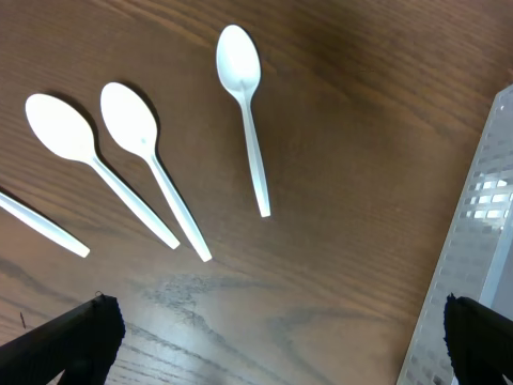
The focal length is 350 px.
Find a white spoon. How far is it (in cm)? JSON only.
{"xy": [61, 128], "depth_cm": 28.6}
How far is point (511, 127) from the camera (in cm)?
29.3
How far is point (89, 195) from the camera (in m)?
0.293
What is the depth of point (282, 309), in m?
0.305
